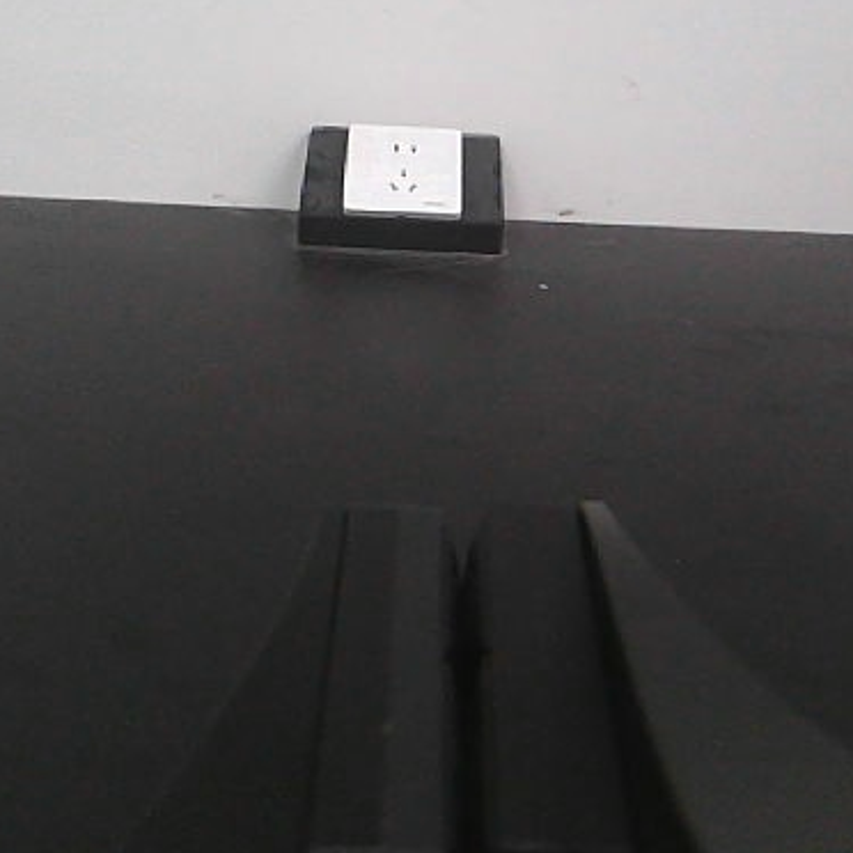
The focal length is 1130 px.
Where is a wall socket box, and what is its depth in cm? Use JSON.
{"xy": [418, 189], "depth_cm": 79.5}
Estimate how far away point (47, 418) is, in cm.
51.6
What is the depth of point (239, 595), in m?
0.40
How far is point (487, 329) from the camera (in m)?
0.64
